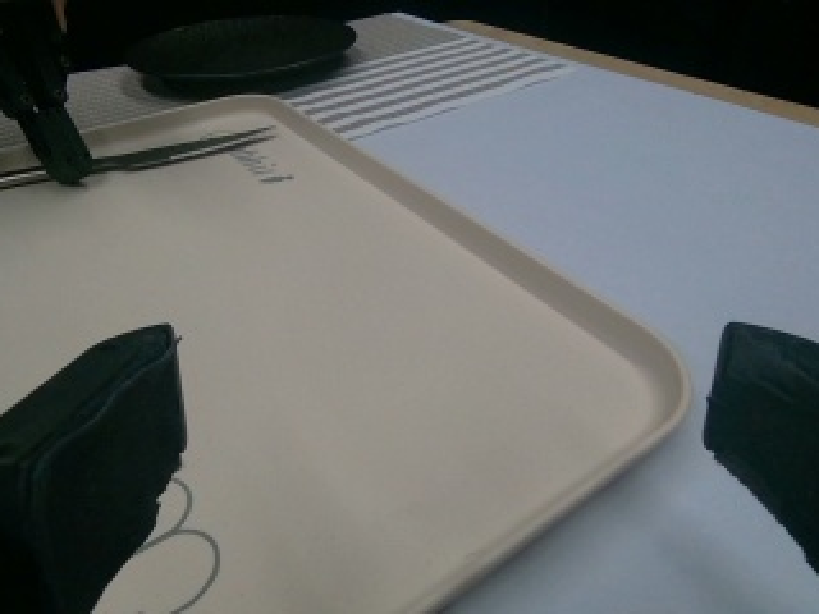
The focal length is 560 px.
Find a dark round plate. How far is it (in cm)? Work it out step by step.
Location: (252, 47)
Edge pixels: (128, 57), (353, 41)
Size in the image = √((353 − 128)² + (57 − 41)²) = 226 px
True size ≈ 20.4 cm
Depth = focal length × true size ÷ size in the image = 560 × 20.4 ÷ 226 = 50.5 cm
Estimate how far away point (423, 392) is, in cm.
20.1
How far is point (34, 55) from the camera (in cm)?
31.1
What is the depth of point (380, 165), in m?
0.319
